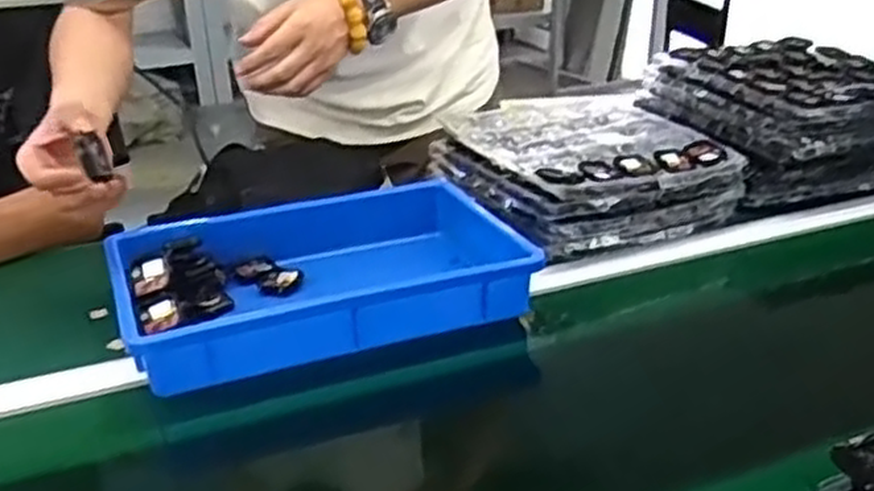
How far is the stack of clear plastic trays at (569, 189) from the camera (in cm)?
103.5
